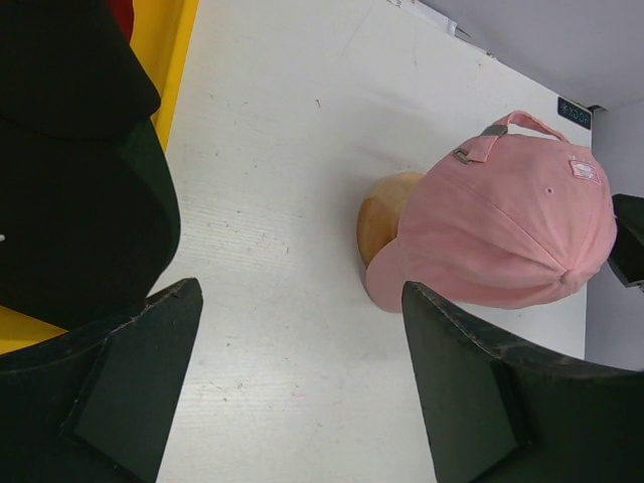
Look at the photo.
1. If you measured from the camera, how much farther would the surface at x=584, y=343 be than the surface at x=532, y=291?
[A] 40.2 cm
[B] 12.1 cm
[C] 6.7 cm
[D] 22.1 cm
A
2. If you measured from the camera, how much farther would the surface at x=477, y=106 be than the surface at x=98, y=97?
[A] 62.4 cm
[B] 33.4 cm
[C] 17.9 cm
B
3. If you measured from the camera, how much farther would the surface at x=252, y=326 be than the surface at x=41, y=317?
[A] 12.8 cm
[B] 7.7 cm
A
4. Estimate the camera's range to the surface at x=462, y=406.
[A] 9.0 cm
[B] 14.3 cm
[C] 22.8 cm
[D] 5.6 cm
A
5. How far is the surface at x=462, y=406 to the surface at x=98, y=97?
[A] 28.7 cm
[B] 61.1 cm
A
